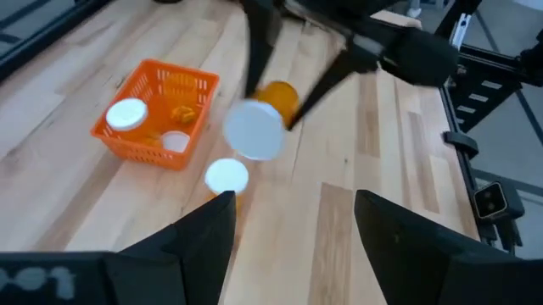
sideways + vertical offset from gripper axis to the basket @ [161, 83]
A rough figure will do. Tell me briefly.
Adjust 180 millimetres to the left and 16 millimetres up.

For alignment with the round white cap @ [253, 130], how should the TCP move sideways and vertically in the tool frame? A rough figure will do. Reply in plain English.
25 millimetres to the left and 5 millimetres up to line up with the round white cap @ [253, 130].

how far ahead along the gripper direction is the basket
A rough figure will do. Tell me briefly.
Around 327 millimetres forward.

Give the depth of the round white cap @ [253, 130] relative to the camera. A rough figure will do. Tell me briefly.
I'd say 197 millimetres.

